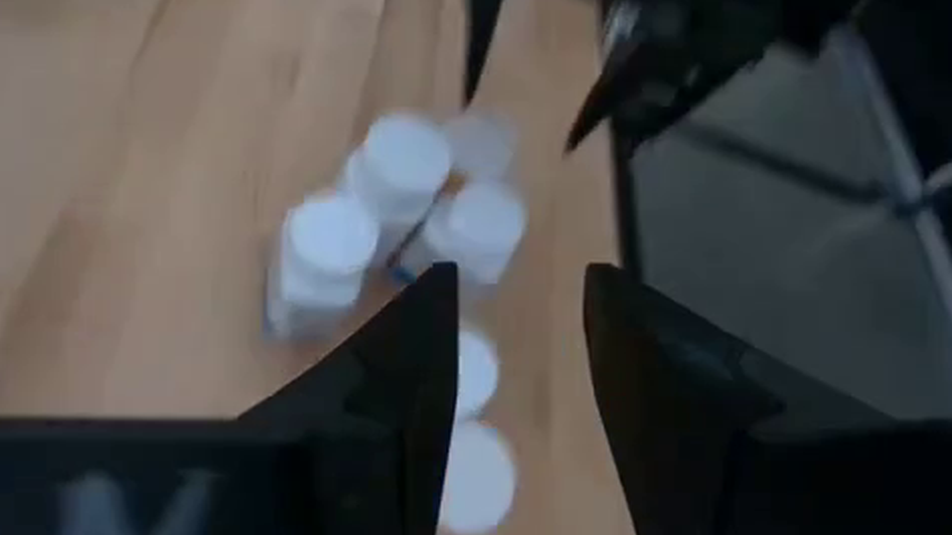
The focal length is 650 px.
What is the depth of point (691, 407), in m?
0.068
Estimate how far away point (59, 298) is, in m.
0.307
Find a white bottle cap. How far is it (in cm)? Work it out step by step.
Pixel: (480, 367)
Edges: (475, 416), (480, 331)
Apparent span = √((480 − 475)² + (416 − 331)²) = 85 px
Physical span ≈ 3.7 cm
Distance = focal length × physical span ÷ apparent span = 650 × 3.7 ÷ 85 = 28.3 cm
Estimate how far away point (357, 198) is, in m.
0.321
